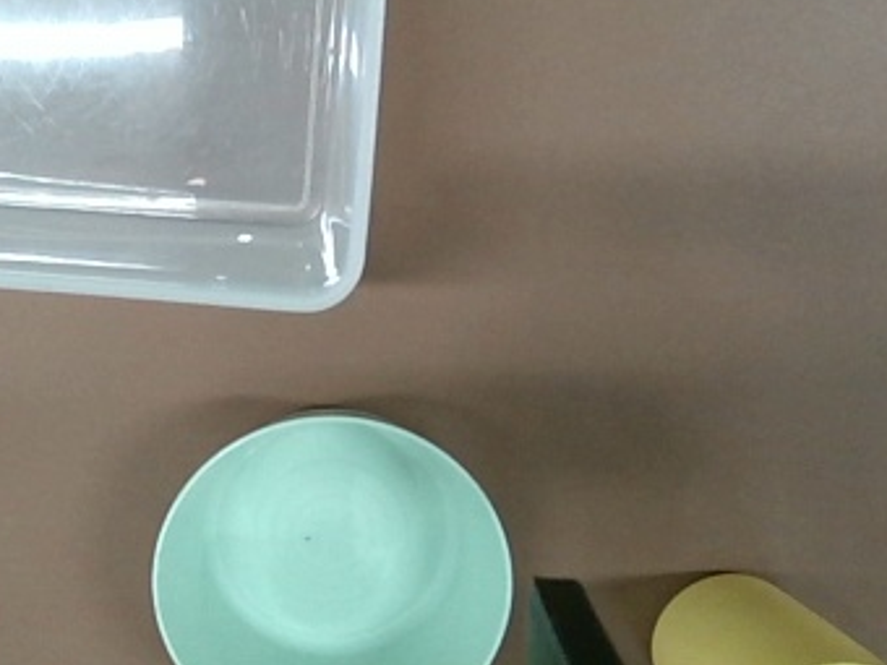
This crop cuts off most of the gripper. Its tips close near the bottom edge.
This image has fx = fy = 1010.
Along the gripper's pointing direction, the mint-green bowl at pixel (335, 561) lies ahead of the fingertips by 208mm.
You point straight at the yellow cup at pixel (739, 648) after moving 148mm right and 76mm down.
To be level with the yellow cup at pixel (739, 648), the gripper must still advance 153mm.
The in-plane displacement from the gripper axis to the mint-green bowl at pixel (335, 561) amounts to 19mm right and 68mm down.
